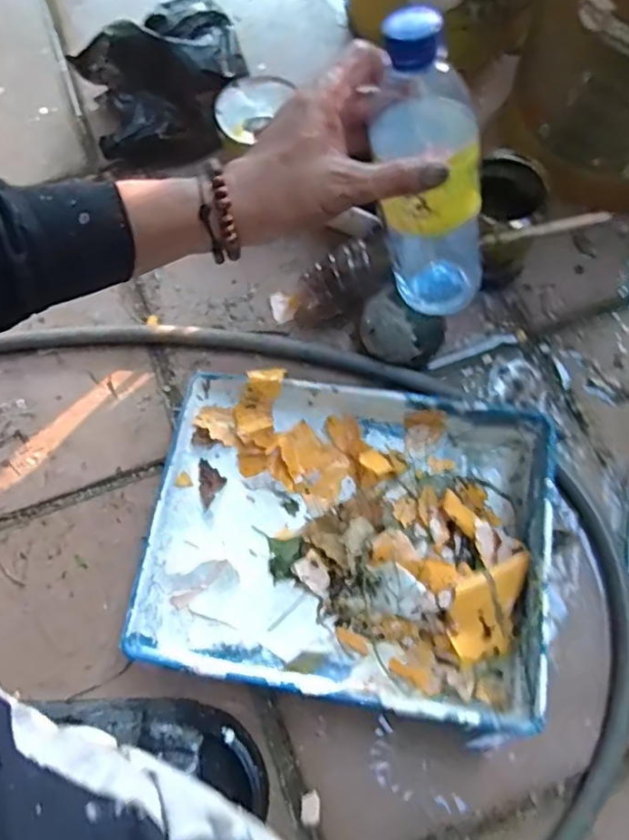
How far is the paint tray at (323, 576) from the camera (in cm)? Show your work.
Edges: (144, 544), (551, 625)
Actual span: about 39.4 cm
Span in pixels = sqrt((551 - 144)^2 + (625 - 544)^2) = 415 px
Focal length: about 640 px
Distance = focal length * actual span / span in pixels = 640 * 39.4 / 415 = 60.8 cm
